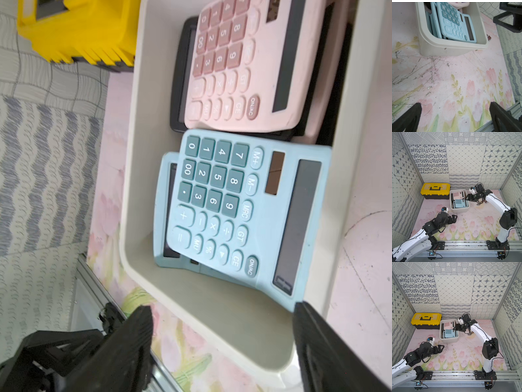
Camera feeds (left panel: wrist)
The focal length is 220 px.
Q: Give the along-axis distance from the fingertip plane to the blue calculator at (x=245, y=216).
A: 100 mm
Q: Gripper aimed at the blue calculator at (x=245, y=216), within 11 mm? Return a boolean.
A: false
